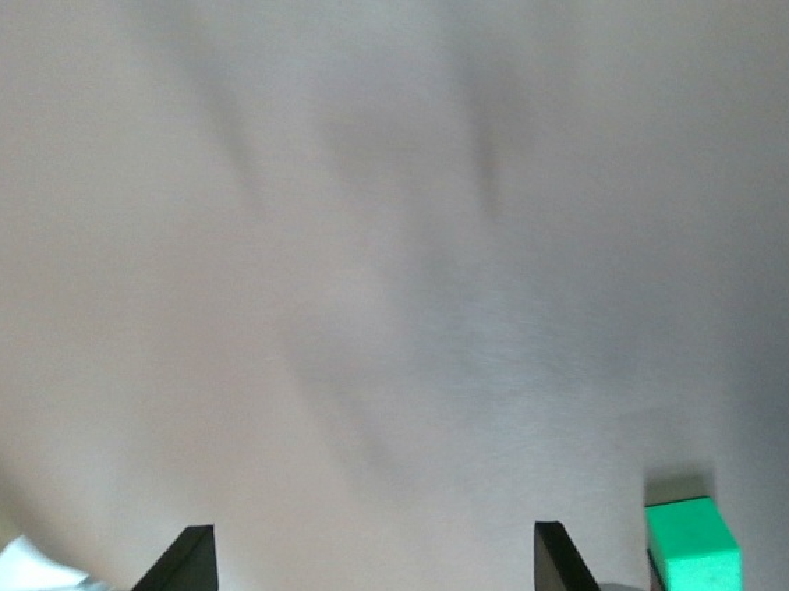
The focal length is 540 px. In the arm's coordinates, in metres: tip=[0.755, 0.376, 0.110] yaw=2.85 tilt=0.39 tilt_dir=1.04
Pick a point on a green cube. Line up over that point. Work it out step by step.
Green cube: at (694, 551)
Going straight down, the gripper lands at: (407, 359)
Offset right in the image ~ 0.142 m
Offset up in the image ~ -0.086 m
Image right, in the arm's axes = (cos(yaw), sin(yaw)) = (cos(2.85), sin(2.85)) = (-0.958, 0.287)
Image up, in the arm's axes = (-sin(yaw), cos(yaw)) = (-0.287, -0.958)
Move = offset right * image right + offset up * image up = 0.142 * (-0.958, 0.287) + (-0.086) * (-0.287, -0.958) = (-0.111, 0.123) m
New position = tip + move = (0.755, 0.376) + (-0.111, 0.123) = (0.644, 0.499) m
Length of the move = sqrt((-0.111)**2 + 0.123**2) = 0.166 m
Lined up before moving (within 0.02 m)? 0.166 >= 0.02, so no
